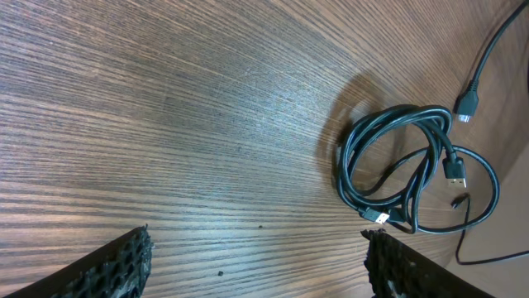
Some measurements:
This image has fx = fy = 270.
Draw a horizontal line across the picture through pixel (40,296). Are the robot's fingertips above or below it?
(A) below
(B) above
B
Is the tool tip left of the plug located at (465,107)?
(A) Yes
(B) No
A
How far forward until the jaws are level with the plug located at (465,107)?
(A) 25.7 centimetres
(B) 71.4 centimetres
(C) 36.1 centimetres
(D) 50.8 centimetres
A
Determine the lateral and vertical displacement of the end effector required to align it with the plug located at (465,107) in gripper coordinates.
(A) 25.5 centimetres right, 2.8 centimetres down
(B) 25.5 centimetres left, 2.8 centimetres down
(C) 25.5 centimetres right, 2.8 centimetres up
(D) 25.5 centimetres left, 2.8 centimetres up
A
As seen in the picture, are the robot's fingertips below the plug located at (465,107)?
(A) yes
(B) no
A
